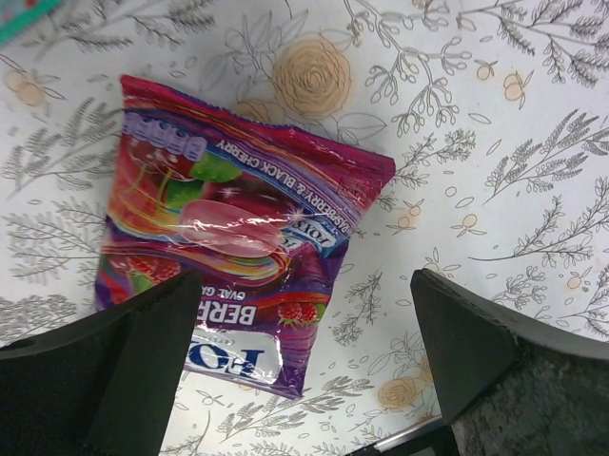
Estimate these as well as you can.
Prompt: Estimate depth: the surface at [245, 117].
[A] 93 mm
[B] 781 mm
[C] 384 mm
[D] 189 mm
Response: D

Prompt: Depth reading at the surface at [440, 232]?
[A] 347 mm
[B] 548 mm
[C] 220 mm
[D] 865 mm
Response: C

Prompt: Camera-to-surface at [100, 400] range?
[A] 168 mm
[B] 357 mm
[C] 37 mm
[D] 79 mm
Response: D

